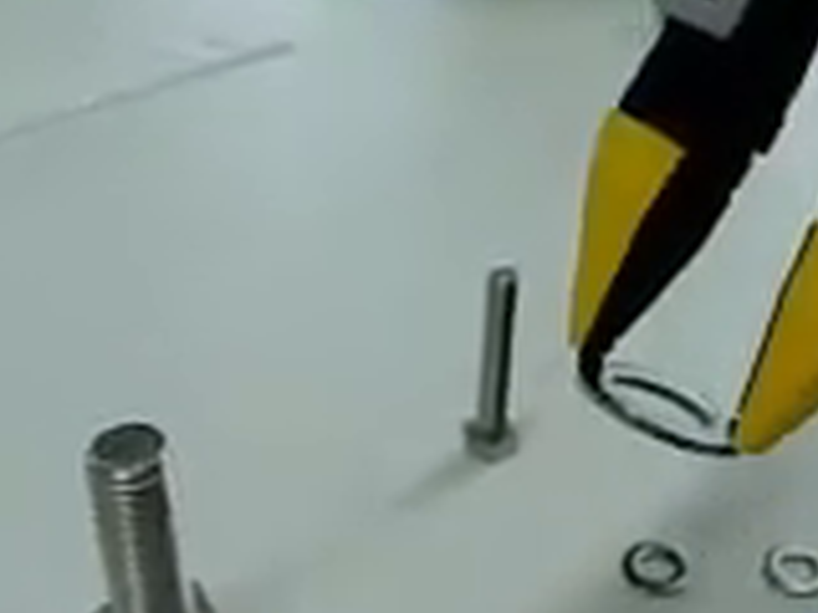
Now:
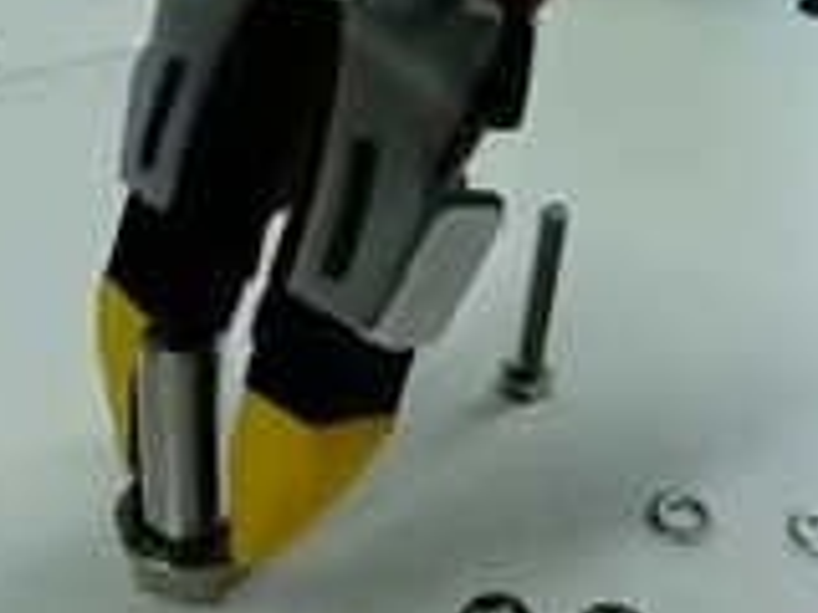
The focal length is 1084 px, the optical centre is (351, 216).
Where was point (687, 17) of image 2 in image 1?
[624, 26]
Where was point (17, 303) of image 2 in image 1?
out of view
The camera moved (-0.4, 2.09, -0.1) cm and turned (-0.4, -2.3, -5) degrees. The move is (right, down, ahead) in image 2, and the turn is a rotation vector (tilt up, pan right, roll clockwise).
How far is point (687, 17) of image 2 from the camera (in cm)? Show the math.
In image 1: (624, 26)
Lens distortion: too large to triangulate
Depth: about 78.5 cm
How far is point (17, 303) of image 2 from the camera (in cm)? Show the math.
In image 1: out of view, so can't triangulate
Depth: about 35.8 cm
